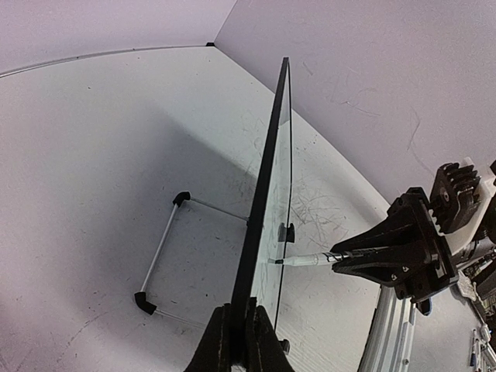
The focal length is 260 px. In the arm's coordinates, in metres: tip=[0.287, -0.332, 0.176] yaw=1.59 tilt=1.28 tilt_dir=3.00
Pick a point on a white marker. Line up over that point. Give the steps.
White marker: pixel (326, 257)
Spot straight below the gripper: (154, 354)
Gap right in the picture ≈ 0.104 m
Gap up in the picture ≈ 0.073 m
Picture right, in the arm's axes = (cos(yaw), sin(yaw)) = (cos(1.59), sin(1.59)) = (-0.019, 1.000)
Picture up, in the arm's axes = (-sin(yaw), cos(yaw)) = (-1.000, -0.019)
Move = gap right × picture right + gap up × picture up = 0.104 × (-0.019, 1.000) + 0.073 × (-1.000, -0.019) = (-0.075, 0.103) m
Target = tip + move = (0.287, -0.332) + (-0.075, 0.103) = (0.212, -0.229) m
Length of the move = √((-0.075)² + 0.103²) = 0.127 m
Lined up before moving (within 0.02 m)? 0.127 ≥ 0.02, so no
